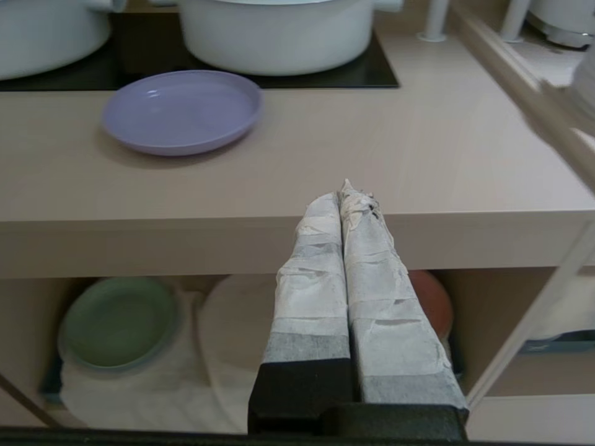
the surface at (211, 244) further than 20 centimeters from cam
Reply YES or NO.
YES.
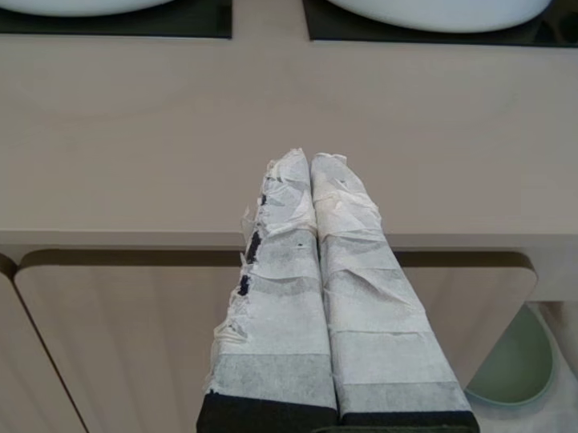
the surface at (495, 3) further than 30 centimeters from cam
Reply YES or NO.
YES.
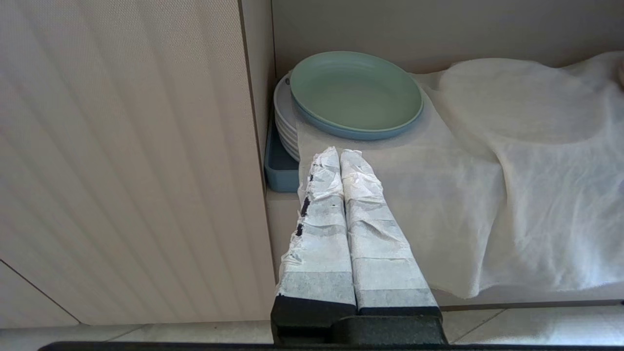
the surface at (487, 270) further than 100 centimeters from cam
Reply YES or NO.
NO.
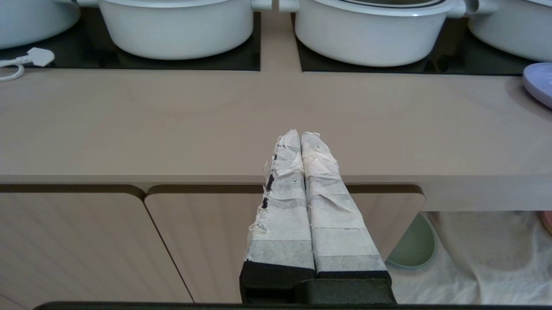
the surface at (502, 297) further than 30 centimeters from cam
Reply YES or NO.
YES.
